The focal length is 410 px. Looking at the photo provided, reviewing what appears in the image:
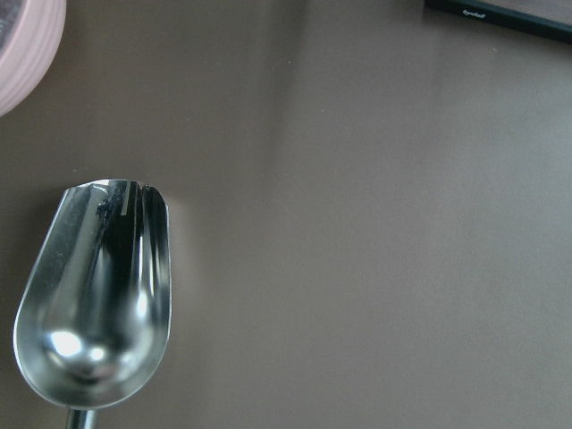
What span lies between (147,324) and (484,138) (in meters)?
0.269

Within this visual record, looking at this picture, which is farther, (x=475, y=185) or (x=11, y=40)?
(x=475, y=185)

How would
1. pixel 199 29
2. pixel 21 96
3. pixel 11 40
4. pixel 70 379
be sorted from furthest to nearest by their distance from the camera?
pixel 199 29, pixel 70 379, pixel 21 96, pixel 11 40

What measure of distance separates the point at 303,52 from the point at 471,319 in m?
0.231

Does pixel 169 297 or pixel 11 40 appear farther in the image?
pixel 169 297

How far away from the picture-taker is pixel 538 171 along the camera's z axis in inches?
11.91

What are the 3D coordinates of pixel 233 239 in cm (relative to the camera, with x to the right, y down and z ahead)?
(-3.9, 1.9, 30.0)

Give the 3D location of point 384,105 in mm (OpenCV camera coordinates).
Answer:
(70, -77, 298)

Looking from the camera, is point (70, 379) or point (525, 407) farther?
point (525, 407)

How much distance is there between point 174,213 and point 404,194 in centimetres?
16.7

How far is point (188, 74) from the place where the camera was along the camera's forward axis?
29.4cm

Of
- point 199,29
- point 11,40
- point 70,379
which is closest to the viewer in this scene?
point 11,40

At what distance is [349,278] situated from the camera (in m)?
0.304

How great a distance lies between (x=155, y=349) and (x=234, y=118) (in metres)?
0.166

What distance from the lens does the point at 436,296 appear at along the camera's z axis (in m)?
0.306

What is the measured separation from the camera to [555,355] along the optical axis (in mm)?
310

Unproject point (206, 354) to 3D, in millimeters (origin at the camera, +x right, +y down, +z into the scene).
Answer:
(-60, 104, 304)

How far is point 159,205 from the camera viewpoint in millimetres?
285

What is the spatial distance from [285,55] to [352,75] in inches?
1.96

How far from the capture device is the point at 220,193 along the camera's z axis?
11.74 inches

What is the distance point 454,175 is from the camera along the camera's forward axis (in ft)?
0.989

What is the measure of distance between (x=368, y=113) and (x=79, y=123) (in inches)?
8.11

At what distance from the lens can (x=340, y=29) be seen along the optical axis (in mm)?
294
